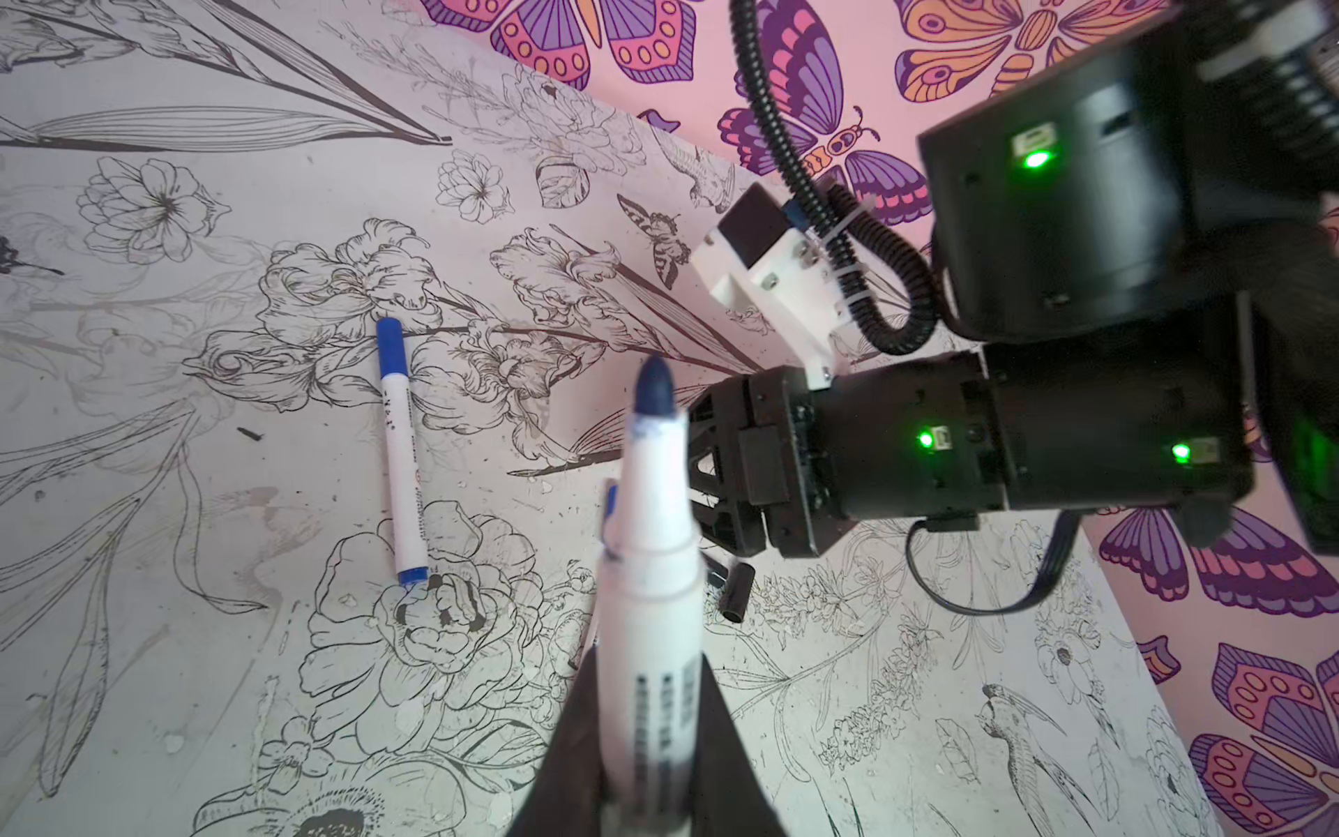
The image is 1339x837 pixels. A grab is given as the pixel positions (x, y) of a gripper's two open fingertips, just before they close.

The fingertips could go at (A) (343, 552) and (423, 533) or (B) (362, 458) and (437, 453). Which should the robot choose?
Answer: B

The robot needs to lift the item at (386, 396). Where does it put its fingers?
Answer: [[362, 448], [434, 442]]

